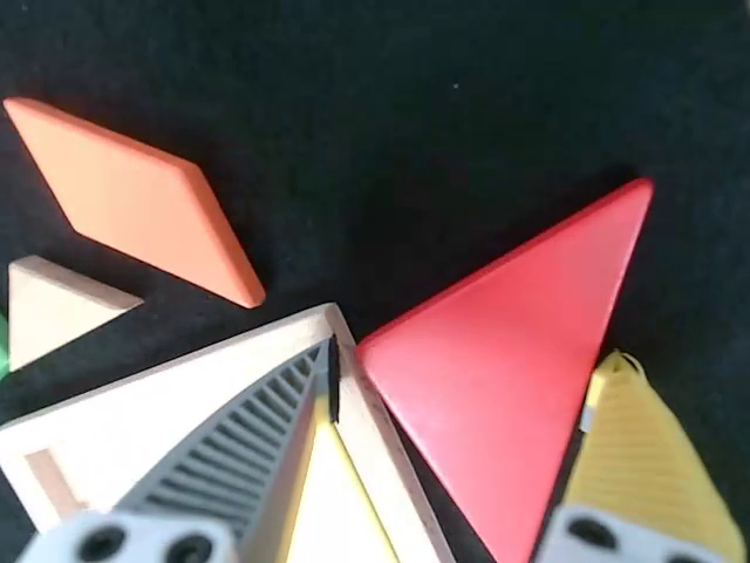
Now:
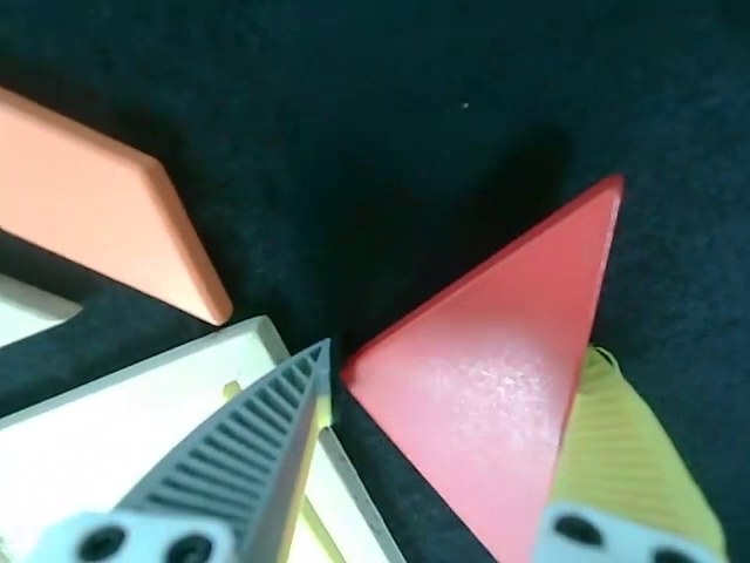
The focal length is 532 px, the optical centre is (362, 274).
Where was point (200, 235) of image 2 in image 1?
[236, 230]
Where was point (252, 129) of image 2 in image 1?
[273, 133]
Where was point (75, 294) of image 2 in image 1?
[137, 288]
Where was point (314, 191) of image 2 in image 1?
[330, 184]
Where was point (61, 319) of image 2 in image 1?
[124, 310]
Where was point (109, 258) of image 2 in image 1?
[160, 252]
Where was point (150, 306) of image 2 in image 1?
[198, 297]
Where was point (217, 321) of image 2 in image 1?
[249, 305]
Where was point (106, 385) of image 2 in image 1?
[163, 368]
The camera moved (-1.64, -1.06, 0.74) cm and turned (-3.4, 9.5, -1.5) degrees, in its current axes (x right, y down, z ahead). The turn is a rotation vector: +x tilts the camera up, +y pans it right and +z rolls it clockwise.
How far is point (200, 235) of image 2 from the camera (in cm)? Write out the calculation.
In image 1: (236, 230)
Lens distortion: small
With the camera's turn undone = (236, 230) rotated by (3.4, -9.5, 1.5) degrees = (139, 190)
Disparity in x = 139 - 200 = -61 px
Pixels from centre = 139 - 362 = -223 px
Depth = (focal length * move right - pixels from centre * move ahead) / disparity = (532 * (-1.64) - (-223) * 0.74) / (-61) = (-872.48 - (-165.02)) / (-61) = -707.46 / (-61) = 11.6 cm
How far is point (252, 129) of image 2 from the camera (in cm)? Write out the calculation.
In image 1: (273, 133)
Lens distortion: small
With the camera's turn undone = (273, 133) rotated by (3.4, -9.5, 1.5) degrees = (181, 88)
Disparity in x = 181 - 252 = -71 px
Pixels from centre = 181 - 362 = -181 px
Depth = (focal length * move right - pixels from centre * move ahead) / disparity = (532 * (-1.64) - (-181) * 0.74) / (-71) = (-872.48 - (-133.94)) / (-71) = -738.54 / (-71) = 10.4 cm
